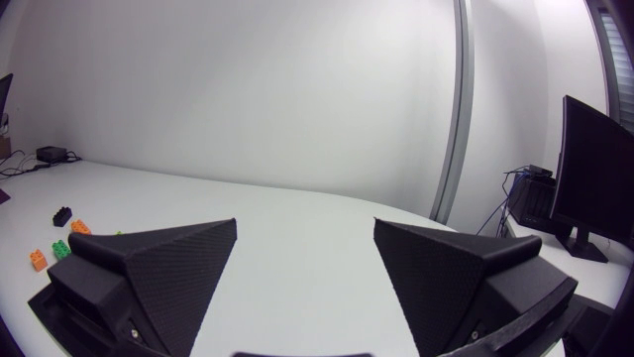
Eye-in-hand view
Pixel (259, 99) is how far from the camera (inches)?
28.8 in.
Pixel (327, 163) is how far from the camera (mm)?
810 mm.
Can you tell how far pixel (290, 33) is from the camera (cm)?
68.4 cm.
